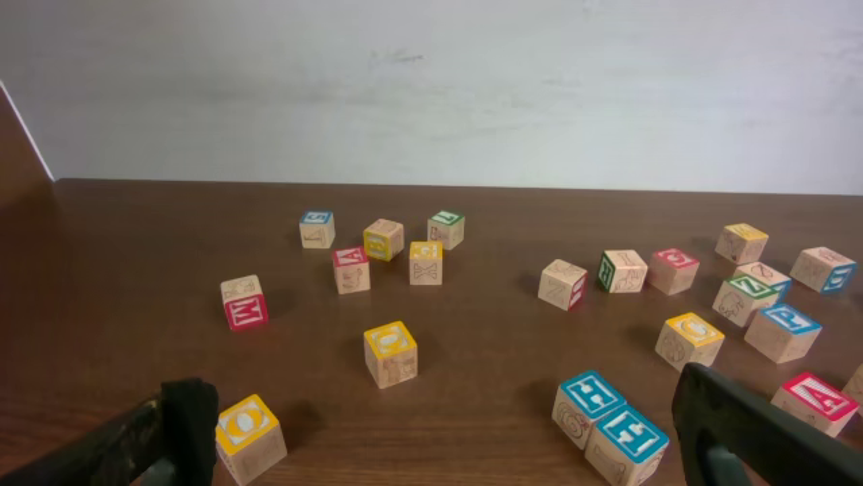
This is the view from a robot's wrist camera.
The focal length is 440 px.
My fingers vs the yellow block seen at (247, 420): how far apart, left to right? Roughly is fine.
11 cm to the left
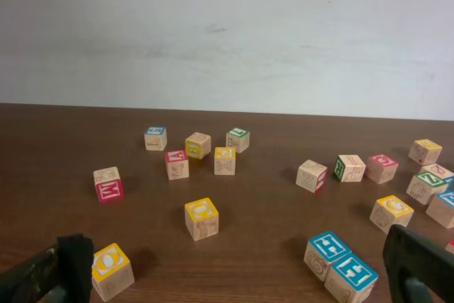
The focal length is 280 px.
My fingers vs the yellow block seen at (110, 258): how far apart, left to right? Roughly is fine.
11 cm to the left
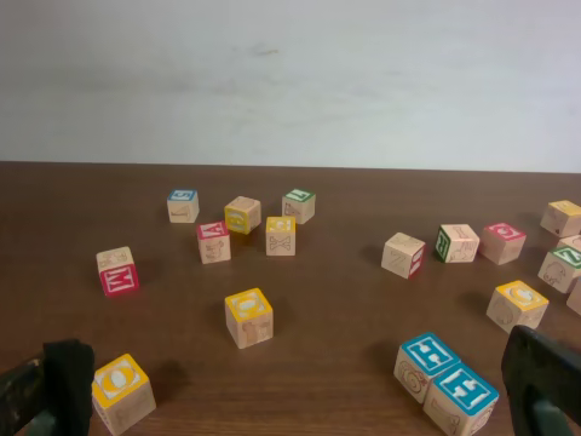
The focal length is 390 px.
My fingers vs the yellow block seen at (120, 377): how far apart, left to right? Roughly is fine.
11 cm to the left
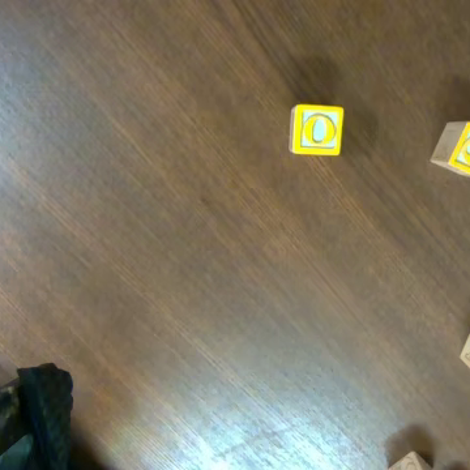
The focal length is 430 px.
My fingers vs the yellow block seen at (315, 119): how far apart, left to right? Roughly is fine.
2 cm to the right
